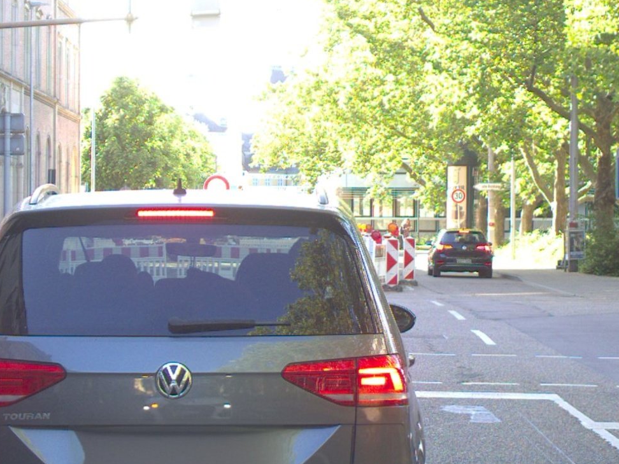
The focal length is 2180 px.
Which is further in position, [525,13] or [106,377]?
[525,13]

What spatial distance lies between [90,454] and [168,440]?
0.27m

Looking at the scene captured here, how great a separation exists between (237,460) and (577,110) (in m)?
59.3

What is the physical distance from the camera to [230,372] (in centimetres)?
729

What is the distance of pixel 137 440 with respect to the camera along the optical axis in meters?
7.26

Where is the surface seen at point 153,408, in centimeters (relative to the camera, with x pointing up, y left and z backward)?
(-58, 52, -723)

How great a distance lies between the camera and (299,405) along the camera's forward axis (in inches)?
287

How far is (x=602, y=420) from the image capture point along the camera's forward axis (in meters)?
16.8

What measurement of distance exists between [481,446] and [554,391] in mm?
4550

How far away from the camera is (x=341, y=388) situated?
7.33 m

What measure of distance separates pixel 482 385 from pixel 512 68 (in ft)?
146

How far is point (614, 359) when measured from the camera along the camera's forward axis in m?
23.9

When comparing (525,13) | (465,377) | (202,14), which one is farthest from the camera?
(525,13)

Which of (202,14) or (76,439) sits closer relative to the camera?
(76,439)

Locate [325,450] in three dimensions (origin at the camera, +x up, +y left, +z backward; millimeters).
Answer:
(-725, -53, -7298)

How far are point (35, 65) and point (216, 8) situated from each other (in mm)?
28594

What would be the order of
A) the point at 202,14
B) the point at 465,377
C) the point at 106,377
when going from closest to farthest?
the point at 106,377, the point at 465,377, the point at 202,14

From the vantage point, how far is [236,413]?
7279 millimetres

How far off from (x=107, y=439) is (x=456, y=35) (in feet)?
204

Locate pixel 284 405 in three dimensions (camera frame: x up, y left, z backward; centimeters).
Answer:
(-58, 8, -727)

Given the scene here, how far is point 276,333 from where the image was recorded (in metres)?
7.31

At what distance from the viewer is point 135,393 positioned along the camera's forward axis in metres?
7.23

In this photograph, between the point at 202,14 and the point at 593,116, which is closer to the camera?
the point at 202,14
